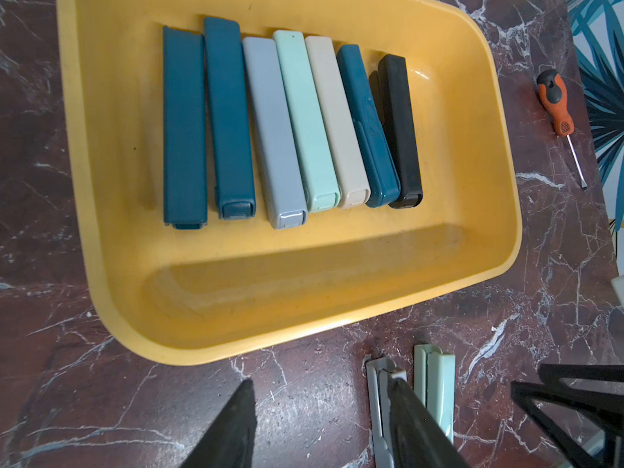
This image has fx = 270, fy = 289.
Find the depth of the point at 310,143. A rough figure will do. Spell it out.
Two hundred twenty-eight millimetres.
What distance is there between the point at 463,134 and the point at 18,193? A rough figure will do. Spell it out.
Three hundred ninety-seven millimetres.
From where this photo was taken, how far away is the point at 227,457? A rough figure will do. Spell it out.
Sixty-seven millimetres.
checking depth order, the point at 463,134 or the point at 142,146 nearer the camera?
The point at 142,146.
